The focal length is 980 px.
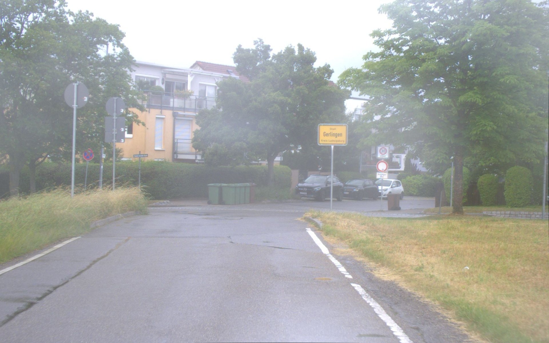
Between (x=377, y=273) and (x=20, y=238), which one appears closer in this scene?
(x=377, y=273)

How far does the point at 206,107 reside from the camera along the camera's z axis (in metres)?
65.4

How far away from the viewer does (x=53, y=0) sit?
37.9m

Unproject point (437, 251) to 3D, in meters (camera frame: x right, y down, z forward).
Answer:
(2.68, 1.35, 15.92)

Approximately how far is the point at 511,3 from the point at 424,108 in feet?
14.3

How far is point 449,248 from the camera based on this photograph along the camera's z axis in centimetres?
1648

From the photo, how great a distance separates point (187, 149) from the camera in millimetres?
62902

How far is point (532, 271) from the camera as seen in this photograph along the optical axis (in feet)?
43.9

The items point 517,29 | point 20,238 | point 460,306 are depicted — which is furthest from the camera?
point 517,29

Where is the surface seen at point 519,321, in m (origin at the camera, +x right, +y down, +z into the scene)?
(2.27, 1.41, 9.01)

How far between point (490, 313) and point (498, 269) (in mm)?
4287

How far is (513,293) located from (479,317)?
6.27 ft

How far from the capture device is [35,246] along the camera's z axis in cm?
1628

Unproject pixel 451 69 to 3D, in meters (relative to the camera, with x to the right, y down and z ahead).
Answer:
(5.54, -3.04, 30.40)

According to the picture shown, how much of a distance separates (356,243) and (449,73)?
45.7 ft

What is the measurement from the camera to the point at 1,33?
1456 inches

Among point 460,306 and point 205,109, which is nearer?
point 460,306

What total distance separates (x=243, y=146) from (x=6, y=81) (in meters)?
17.8

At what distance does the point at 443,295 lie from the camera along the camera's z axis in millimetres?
11096

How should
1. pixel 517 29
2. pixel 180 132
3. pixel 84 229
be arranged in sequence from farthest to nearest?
pixel 180 132 > pixel 517 29 > pixel 84 229

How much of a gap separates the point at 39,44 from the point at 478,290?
2777 cm

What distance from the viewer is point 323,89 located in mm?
55790

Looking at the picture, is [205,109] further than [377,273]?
Yes
